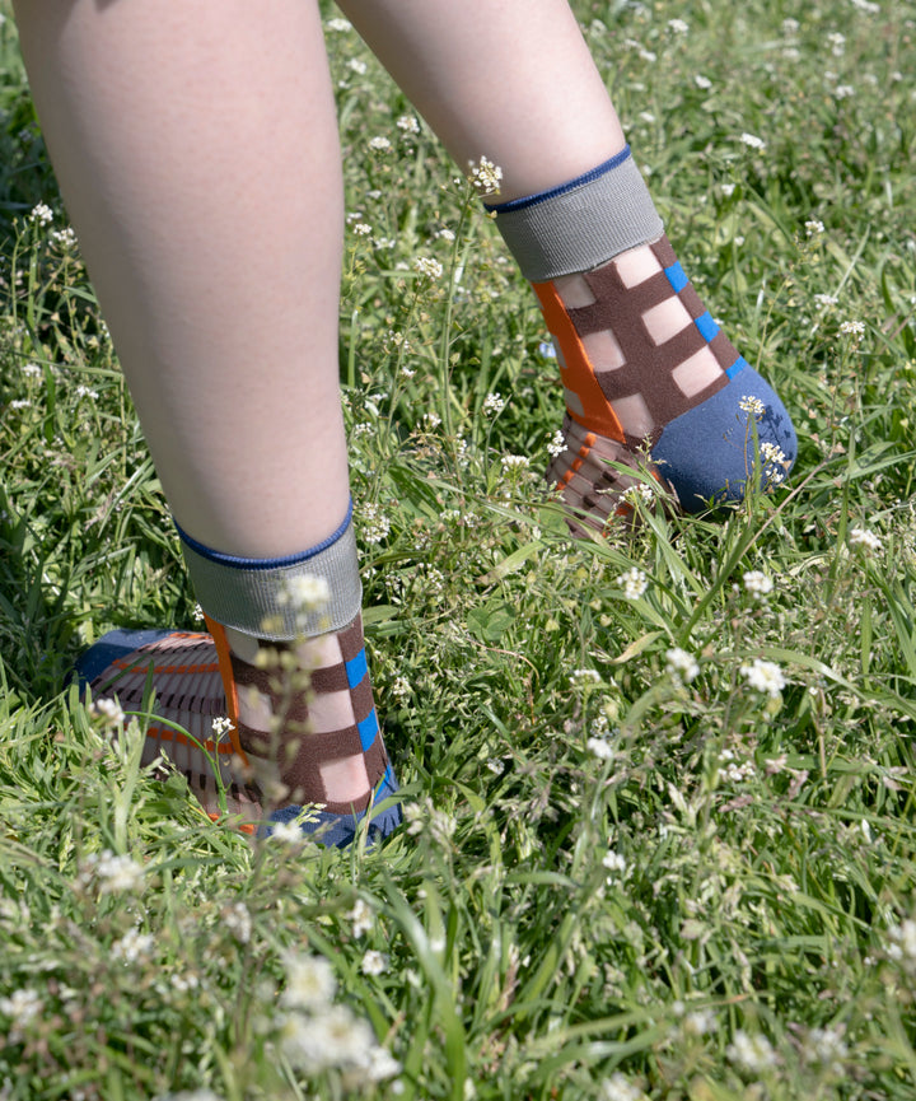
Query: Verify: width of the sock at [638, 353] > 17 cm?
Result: no
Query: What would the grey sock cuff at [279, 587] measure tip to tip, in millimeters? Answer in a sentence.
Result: The overall length of the grey sock cuff at [279, 587] works out to 76 mm.
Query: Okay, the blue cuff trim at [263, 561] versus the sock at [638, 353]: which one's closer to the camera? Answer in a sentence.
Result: The nearer to the camera, of the blue cuff trim at [263, 561] and the sock at [638, 353], is the blue cuff trim.
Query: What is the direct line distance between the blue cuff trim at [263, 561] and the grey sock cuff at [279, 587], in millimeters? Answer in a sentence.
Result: Between the blue cuff trim at [263, 561] and the grey sock cuff at [279, 587], the distance is 14 mm.
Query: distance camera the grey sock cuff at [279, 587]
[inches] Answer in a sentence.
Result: The grey sock cuff at [279, 587] appears at a camera distance of 28.3 in.
